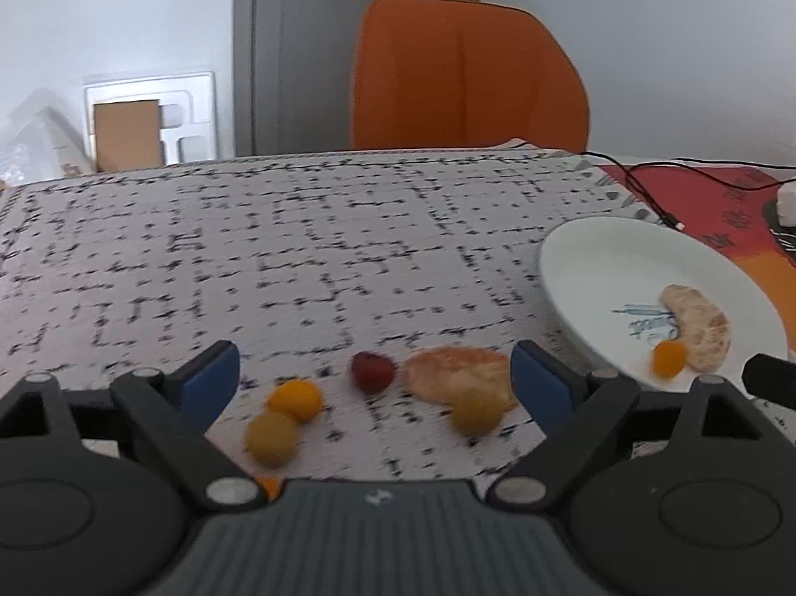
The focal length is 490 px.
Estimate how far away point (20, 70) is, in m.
1.324
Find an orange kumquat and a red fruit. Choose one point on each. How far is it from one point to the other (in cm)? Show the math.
Orange kumquat: at (295, 399), depth ~ 23.5 cm
Red fruit: at (373, 372), depth ~ 25.7 cm
Offset across the image ~ 4.0 cm
Depth offset = 25.7 - 23.5 = 2.2 cm
Total distance = sqrt(offset across the image**2 + depth offset**2) = sqrt(4.0**2 + 2.2**2) = 4.6 cm
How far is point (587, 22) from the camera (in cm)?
118.9
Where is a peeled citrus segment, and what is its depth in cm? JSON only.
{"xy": [459, 372], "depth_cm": 26.4}
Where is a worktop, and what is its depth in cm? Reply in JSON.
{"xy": [251, 240], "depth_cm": 37.7}
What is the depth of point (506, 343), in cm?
30.6
